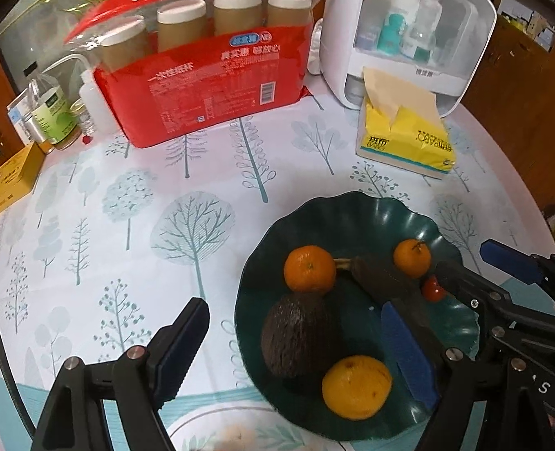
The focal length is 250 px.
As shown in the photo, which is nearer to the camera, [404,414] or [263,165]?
[404,414]

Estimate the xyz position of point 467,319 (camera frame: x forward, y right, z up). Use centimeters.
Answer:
(18.7, 19.2, -9.5)

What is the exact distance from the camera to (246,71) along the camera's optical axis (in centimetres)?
27.5

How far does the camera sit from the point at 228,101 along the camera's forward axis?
0.311m

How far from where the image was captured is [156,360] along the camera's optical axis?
69 millimetres

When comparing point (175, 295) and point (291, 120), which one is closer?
point (175, 295)

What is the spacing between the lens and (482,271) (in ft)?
0.775

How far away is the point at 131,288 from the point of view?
22.8 cm

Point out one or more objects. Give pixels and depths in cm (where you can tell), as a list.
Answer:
- dark green scalloped plate [359, 211]: 25.2 cm
- yellow-orange citrus [356, 387]: 14.4 cm
- dark avocado [300, 334]: 15.8 cm
- yellow box [12, 178]
- yellow tissue pack [406, 138]: 26.9 cm
- white storage box [408, 31]

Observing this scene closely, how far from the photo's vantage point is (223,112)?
327 mm

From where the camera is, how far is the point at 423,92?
0.284 metres

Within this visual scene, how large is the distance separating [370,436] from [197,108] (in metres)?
0.409

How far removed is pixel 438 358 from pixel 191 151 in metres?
0.340

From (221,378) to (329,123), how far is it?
35.3cm

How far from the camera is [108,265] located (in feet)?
0.782

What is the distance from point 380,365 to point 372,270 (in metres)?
0.083

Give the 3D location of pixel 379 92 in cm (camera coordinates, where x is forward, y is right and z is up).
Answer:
(26.6, 12.6, 17.0)

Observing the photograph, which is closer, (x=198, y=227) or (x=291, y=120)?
(x=198, y=227)
